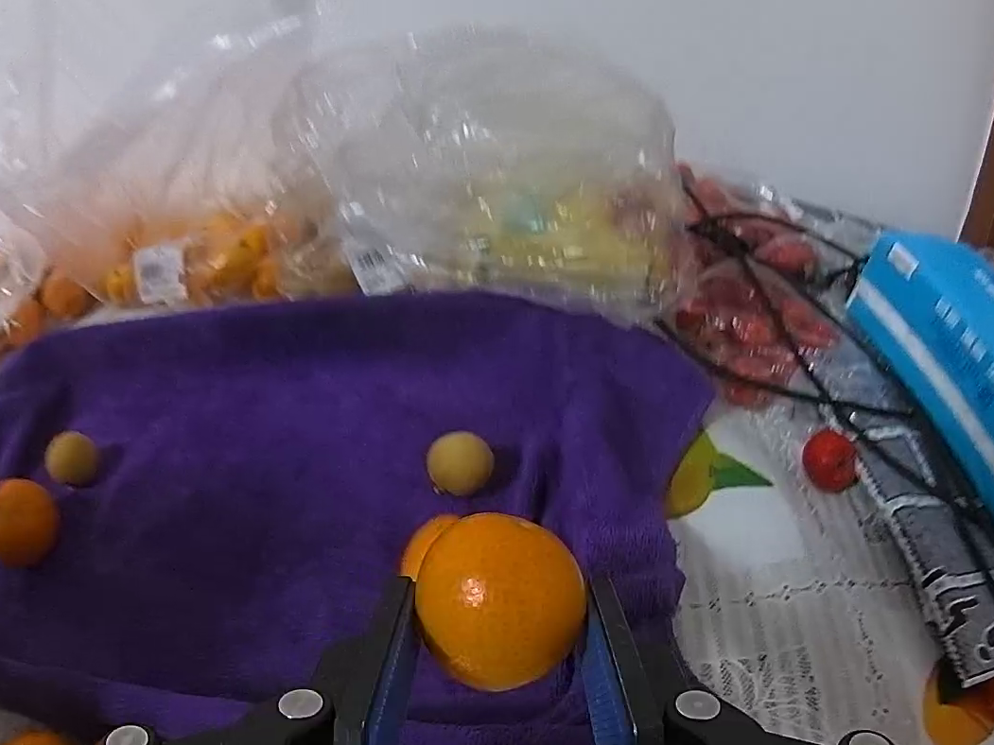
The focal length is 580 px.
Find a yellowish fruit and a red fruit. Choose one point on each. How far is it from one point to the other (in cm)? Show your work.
Yellowish fruit: at (459, 462), depth ≈ 21.8 cm
Red fruit: at (827, 454), depth ≈ 22.2 cm
Gap across the image ≈ 15.5 cm
Depth gap = 22.2 - 21.8 = 0.4 cm
Distance = sqrt(gap across the image^2 + depth gap^2) = sqrt(15.5^2 + 0.4^2) = 15.5 cm
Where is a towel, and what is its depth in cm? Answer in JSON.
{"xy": [259, 496], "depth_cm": 23.1}
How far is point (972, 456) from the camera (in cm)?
20.1
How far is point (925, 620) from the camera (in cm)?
18.0
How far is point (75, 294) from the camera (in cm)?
34.0
